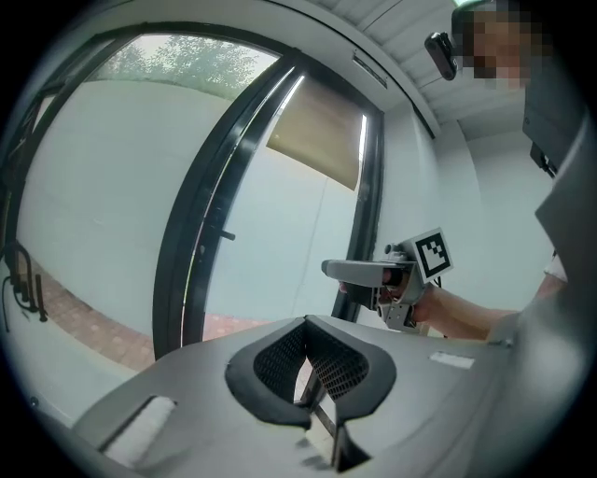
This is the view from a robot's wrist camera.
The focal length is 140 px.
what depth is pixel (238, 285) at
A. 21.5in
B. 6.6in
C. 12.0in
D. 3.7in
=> A
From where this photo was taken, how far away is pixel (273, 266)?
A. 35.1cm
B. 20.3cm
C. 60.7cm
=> C
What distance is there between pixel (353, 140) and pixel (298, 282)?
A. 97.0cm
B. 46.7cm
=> A
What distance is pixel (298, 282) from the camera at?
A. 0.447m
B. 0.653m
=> B
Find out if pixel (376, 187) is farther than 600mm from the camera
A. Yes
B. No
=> A
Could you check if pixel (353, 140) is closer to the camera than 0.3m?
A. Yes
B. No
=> B
